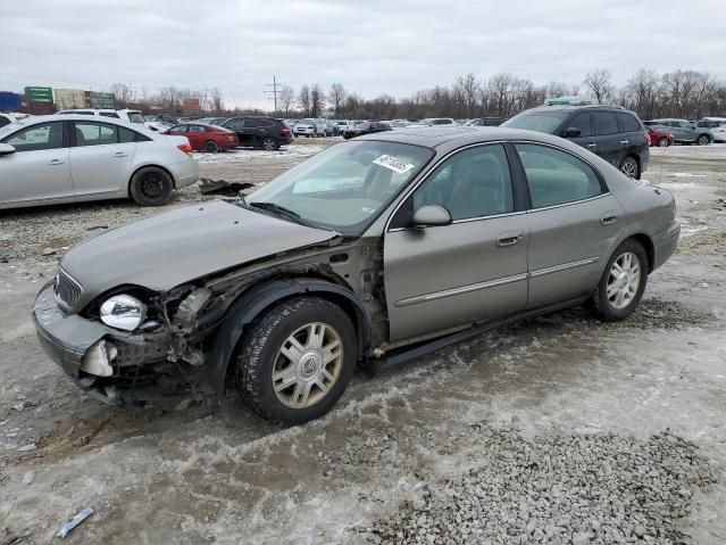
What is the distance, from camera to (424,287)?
3496 millimetres

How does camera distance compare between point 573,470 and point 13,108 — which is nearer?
point 573,470

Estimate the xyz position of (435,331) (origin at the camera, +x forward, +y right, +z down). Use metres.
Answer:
(3.71, 0.47, 0.38)

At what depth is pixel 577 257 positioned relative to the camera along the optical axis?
4.24 m

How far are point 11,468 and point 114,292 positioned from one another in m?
0.98

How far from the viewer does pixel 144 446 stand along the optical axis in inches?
119

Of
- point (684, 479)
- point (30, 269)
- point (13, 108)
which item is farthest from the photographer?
point (13, 108)

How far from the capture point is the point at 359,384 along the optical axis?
12.2 feet

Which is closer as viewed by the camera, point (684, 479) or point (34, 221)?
point (684, 479)

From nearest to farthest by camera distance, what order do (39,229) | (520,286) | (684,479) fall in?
1. (684,479)
2. (520,286)
3. (39,229)

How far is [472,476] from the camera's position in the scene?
279 cm

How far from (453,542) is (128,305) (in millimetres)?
1870

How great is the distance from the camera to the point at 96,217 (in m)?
8.82

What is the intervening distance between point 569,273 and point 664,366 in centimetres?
89

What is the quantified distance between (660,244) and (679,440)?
228 centimetres

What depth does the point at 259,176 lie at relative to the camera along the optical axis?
14.3 m

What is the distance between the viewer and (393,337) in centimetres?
351

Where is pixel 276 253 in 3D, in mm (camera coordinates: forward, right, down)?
(3082, -460, -103)

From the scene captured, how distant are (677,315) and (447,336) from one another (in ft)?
8.05

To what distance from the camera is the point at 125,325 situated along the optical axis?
9.29 ft

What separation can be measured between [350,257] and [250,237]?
574 millimetres

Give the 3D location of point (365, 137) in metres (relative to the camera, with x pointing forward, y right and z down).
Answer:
(4.41, 0.02, -1.03)

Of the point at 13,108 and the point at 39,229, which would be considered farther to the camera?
the point at 13,108
